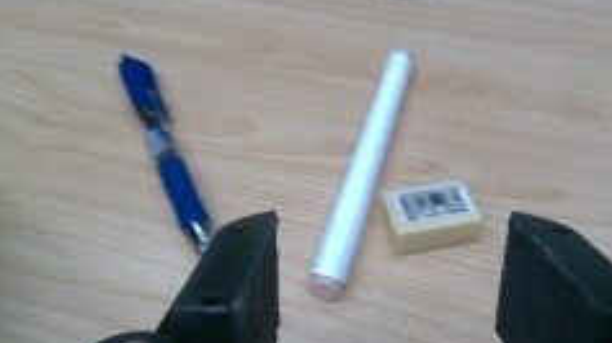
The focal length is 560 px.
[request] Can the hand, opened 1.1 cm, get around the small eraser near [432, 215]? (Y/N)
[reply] N
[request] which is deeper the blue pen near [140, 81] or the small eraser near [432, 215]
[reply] blue pen
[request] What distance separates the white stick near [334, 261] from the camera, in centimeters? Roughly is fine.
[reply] 19
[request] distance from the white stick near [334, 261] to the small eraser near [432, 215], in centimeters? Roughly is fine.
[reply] 4
